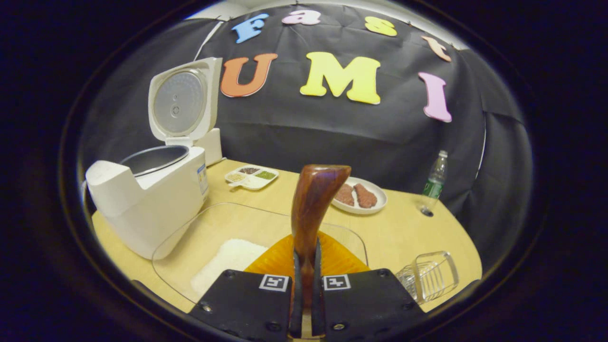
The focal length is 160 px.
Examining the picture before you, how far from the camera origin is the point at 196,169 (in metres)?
0.245

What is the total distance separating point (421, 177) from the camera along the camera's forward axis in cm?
58.8

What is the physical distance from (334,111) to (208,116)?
19.43 inches

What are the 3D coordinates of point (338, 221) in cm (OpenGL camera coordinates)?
(7.8, -12.5, -33.5)

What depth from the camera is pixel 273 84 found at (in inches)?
22.33

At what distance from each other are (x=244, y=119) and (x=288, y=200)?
1.628 ft

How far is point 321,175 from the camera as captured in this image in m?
0.084

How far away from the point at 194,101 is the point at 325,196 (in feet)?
1.175

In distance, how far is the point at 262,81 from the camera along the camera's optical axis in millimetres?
561

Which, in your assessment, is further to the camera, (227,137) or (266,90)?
(227,137)

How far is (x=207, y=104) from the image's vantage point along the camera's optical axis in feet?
0.771

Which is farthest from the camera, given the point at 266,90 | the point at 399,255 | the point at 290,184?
the point at 266,90

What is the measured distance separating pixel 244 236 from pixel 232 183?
223mm

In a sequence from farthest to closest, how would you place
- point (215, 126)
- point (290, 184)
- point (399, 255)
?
point (215, 126), point (290, 184), point (399, 255)

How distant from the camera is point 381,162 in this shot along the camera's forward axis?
0.611 meters

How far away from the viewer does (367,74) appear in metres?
0.501

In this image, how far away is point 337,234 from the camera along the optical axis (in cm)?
29.0

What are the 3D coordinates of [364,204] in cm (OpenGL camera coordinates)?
(16.5, -9.5, -39.6)

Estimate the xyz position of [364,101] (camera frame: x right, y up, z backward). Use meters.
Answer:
(0.250, 0.351, -0.546)

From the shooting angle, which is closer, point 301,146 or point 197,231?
point 197,231

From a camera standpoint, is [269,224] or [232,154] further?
[232,154]

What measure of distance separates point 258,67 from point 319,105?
0.394 m

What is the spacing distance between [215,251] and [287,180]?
1.199 feet
